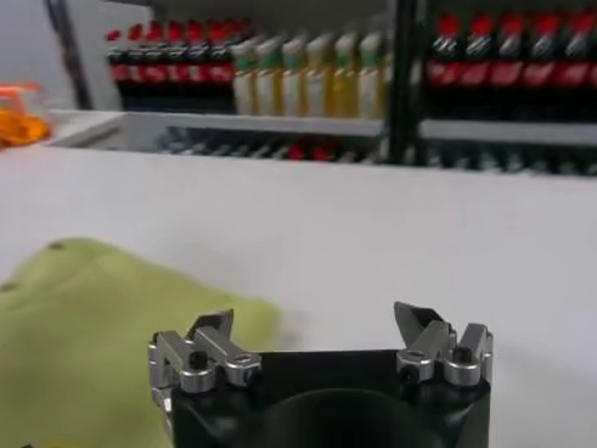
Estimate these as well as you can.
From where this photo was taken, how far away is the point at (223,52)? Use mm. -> About 1154 mm
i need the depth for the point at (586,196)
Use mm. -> About 500 mm
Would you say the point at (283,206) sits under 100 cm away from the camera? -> Yes
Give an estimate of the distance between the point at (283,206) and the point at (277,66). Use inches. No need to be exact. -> About 29 in
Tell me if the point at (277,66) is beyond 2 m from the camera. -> No
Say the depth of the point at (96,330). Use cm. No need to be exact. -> About 32 cm
